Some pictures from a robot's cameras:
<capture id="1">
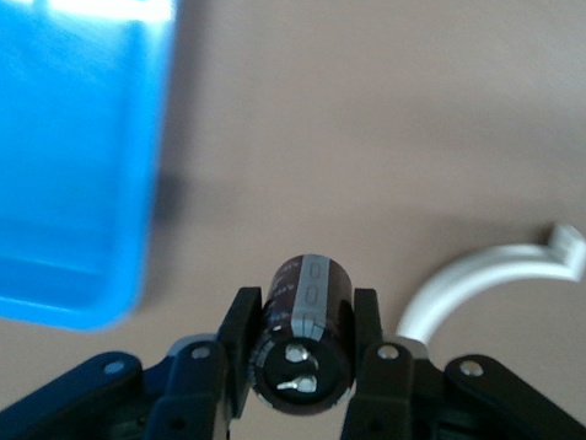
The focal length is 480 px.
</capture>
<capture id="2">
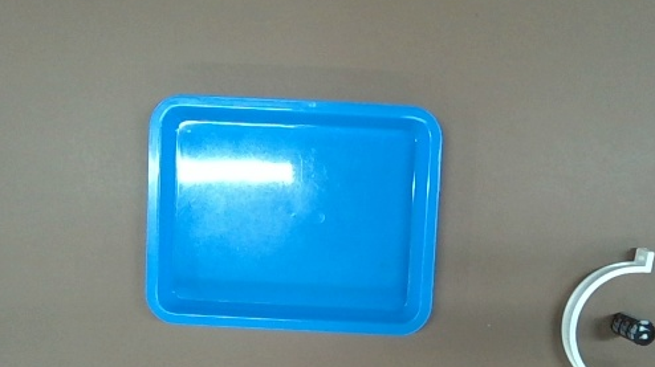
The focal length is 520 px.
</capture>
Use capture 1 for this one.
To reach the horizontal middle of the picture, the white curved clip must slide left.
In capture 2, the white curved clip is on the right.
